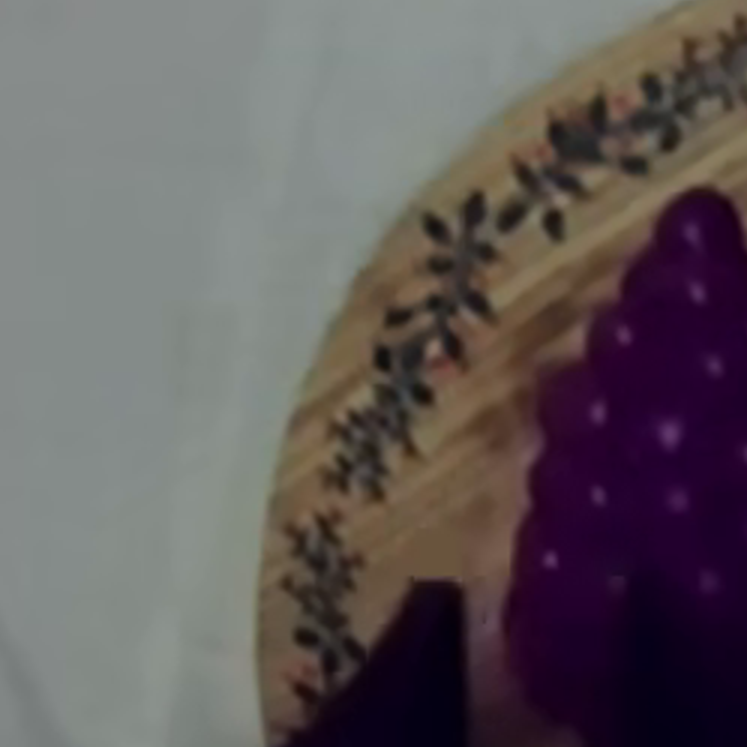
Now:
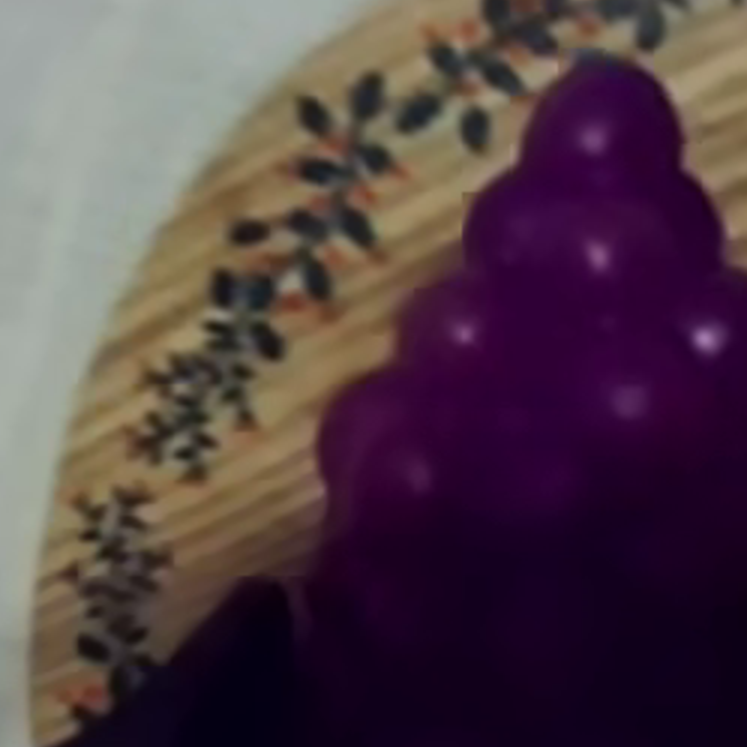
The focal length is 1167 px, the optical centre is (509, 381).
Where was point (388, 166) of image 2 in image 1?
[494, 257]
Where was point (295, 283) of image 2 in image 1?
[436, 348]
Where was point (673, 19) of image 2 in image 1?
[684, 126]
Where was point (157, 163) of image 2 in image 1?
[321, 275]
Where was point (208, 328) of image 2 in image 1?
[376, 388]
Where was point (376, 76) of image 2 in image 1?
[478, 194]
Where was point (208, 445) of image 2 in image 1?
[383, 472]
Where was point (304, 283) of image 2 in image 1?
[443, 347]
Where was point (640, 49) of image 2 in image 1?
[663, 150]
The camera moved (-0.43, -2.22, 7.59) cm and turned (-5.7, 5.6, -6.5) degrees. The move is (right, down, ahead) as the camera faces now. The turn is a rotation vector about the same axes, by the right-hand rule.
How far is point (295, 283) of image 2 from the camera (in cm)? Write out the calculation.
Match in image 1: (436, 348)
Lens distortion: small
With the camera's turn undone = (436, 348) rotated by (5.7, -5.6, 6.5) degrees = (330, 215)
Disparity in y = 215 - 283 = -68 px
Pixels from centre = 215 - 381 = -166 px
Depth = (focal length · move down - pixels from centre · move ahead) / disparity = (1167 · (-2.22) - (-166) · 7.59) / (-68) = (-2590.74 - (-1259.94)) / (-68) = -1330.8 / (-68) = 19.6 cm
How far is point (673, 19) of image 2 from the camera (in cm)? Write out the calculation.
Match in image 1: (684, 126)
Lens distortion: too large to triangulate
Depth by eye ≈ 19.3 cm
